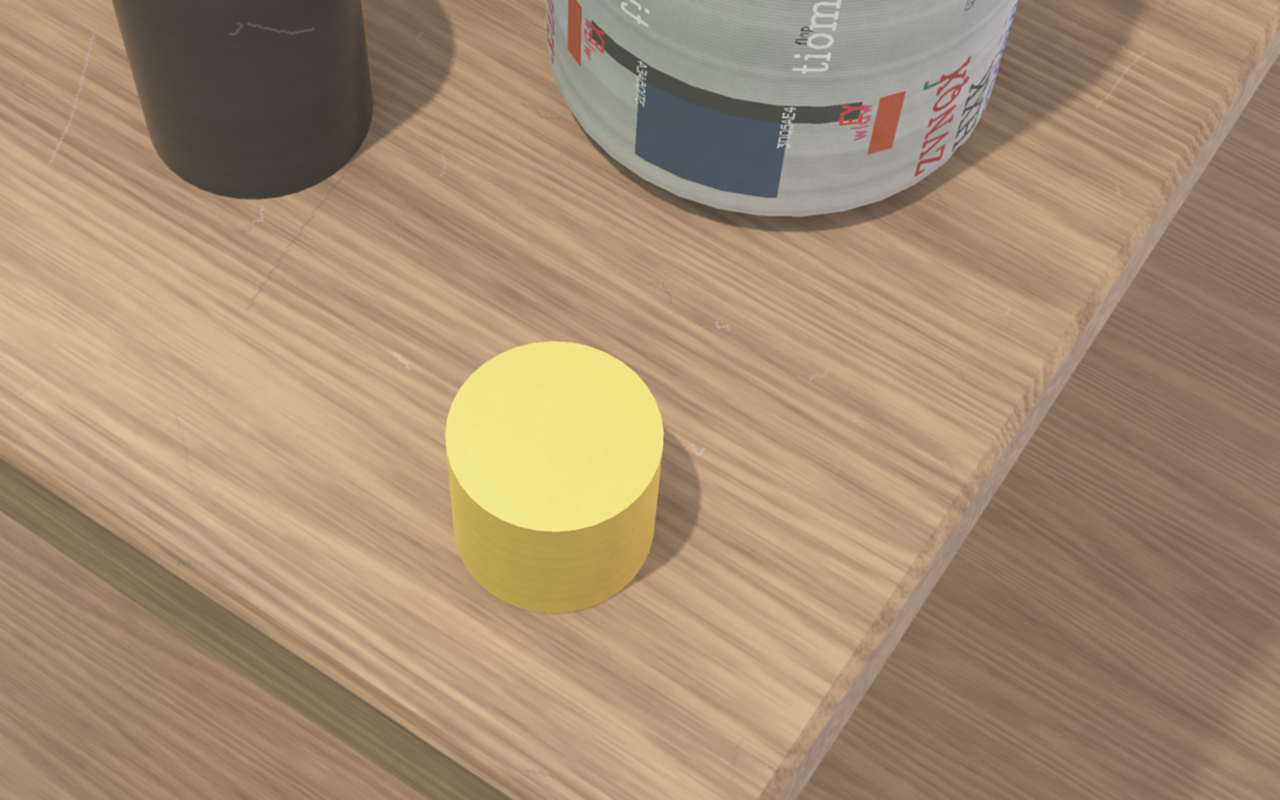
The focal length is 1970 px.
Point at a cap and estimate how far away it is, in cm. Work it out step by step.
Position in the image: (554, 475)
Edge pixels: (554, 342), (554, 612)
Size in pixels = 612 - 342 = 270 px
Real size ~ 3.7 cm
Distance from the camera = focal length * real size / size in pixels = 1970 * 3.7 / 270 = 27.0 cm
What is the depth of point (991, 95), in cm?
32.3
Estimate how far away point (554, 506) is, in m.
0.25
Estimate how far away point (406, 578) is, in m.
0.28
